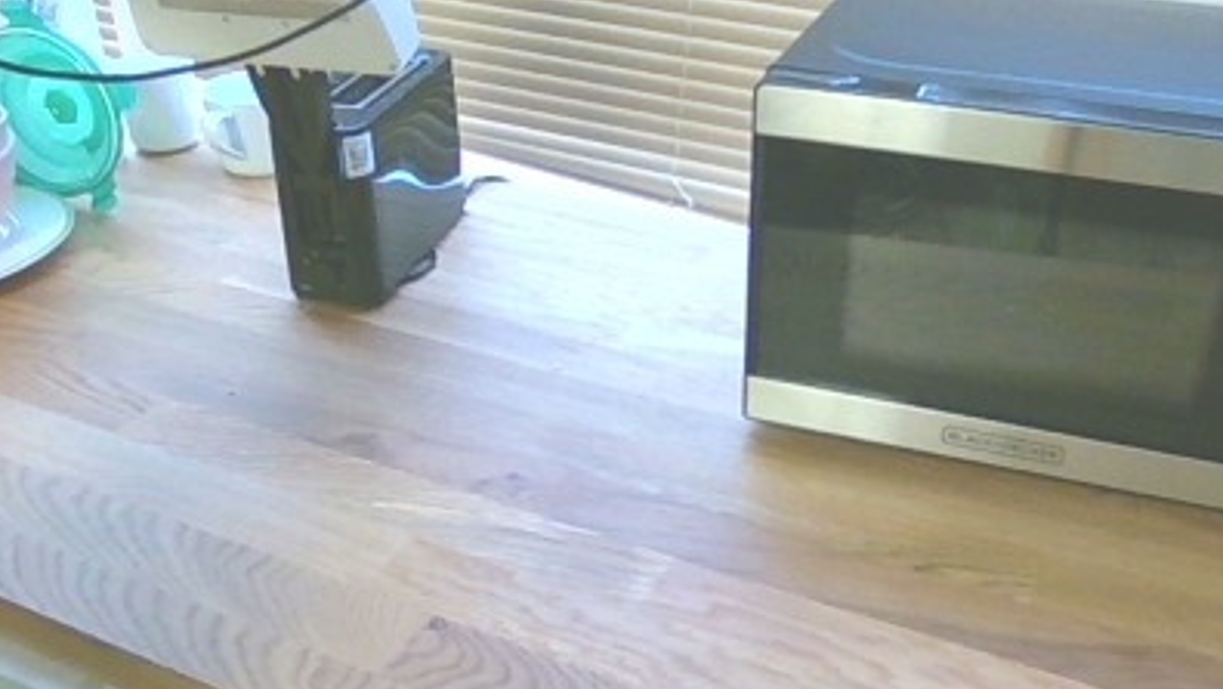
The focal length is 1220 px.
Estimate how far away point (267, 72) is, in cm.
84.6
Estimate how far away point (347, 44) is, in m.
0.80
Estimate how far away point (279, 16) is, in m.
0.80
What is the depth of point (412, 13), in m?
0.80
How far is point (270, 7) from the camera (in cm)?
80.0
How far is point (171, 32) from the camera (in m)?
0.83
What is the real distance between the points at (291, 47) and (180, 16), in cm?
8.1
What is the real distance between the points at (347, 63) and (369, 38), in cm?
3.0
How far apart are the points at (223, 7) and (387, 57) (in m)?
0.12
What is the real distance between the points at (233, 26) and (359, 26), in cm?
9.7
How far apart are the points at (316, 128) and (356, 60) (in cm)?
8.4
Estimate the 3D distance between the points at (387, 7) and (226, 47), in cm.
13.4
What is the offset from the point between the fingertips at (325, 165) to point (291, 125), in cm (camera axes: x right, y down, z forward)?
-1.4, -2.4, -3.5
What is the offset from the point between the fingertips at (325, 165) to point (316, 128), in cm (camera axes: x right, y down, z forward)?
0.5, -2.1, -4.0
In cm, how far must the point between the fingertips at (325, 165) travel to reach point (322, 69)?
8.9
